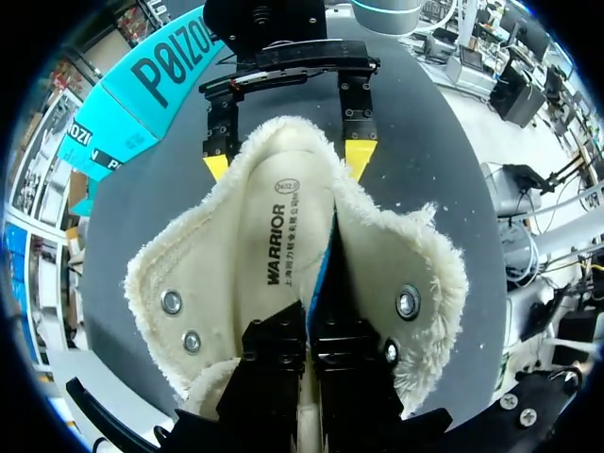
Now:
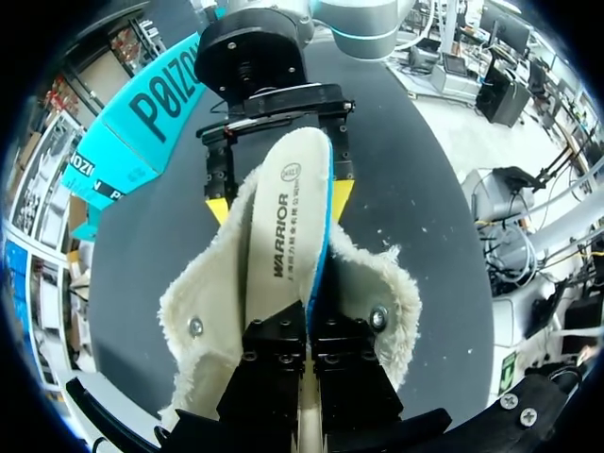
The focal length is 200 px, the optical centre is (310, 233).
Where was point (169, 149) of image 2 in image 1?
[171, 115]
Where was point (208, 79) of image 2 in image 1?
[219, 27]
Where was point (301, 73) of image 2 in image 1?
[322, 26]
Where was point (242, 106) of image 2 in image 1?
[253, 58]
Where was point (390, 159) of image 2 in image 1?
[410, 132]
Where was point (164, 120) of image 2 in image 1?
[167, 85]
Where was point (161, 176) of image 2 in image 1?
[161, 142]
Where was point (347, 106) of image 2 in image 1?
[372, 65]
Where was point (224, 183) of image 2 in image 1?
[225, 139]
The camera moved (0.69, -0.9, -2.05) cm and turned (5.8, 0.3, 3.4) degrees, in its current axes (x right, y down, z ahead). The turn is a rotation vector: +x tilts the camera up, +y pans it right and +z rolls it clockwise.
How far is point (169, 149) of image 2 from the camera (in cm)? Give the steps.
Match in image 1: (171, 115)
Lens distortion: too large to triangulate
Depth by eye ~ 25.6 cm
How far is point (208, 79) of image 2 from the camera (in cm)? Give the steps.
Match in image 1: (219, 27)
Lens distortion: too large to triangulate
Depth by eye ~ 8.9 cm
